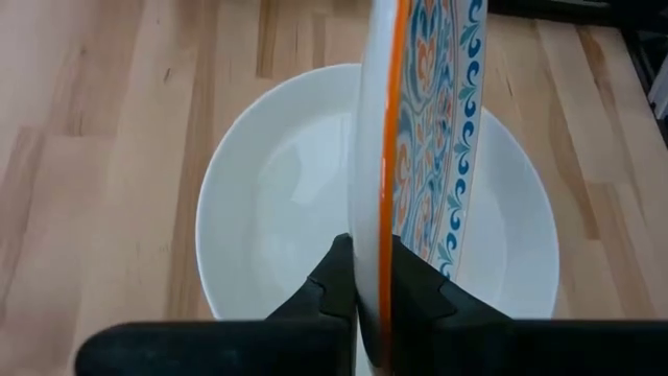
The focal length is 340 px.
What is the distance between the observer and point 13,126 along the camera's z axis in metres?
0.21

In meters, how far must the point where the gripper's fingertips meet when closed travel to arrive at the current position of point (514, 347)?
0.07

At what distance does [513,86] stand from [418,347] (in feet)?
0.93

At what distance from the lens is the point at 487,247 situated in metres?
0.23

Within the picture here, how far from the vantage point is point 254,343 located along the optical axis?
0.114 ft

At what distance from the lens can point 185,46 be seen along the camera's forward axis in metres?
0.25

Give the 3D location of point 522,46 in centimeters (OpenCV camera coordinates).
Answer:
(16.7, -13.0, 30.1)

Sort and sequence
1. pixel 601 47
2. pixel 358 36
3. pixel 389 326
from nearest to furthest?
pixel 389 326
pixel 358 36
pixel 601 47

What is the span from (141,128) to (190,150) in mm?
36

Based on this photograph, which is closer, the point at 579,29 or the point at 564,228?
the point at 564,228

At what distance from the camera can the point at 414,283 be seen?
7.2 centimetres

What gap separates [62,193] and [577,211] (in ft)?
1.16

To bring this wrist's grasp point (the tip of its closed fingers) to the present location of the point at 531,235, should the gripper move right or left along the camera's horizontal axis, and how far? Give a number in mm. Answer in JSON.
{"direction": "right", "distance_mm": 127}

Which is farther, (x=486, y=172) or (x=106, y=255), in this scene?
(x=486, y=172)

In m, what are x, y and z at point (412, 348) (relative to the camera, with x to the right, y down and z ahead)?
(0.015, 0.031, 0.067)

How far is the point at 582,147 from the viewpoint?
10.77 inches

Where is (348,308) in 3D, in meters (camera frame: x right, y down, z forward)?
(0.002, 0.021, 0.061)

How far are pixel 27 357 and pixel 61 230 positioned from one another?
2.65 inches

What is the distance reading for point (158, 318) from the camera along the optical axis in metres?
0.19

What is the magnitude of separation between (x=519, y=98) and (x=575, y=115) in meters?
0.05

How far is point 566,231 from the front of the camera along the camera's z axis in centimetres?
24.6

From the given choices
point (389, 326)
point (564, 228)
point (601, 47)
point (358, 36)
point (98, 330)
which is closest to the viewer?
point (389, 326)

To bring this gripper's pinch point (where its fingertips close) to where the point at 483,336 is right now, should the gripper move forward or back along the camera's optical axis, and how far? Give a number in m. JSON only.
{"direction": "back", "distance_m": 0.067}

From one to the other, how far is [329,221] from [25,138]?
19.8cm

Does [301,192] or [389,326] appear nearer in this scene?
[389,326]

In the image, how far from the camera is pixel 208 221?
0.20 m

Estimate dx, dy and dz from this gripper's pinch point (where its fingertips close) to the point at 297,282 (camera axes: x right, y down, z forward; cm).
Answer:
(-3.4, 3.7, 9.7)
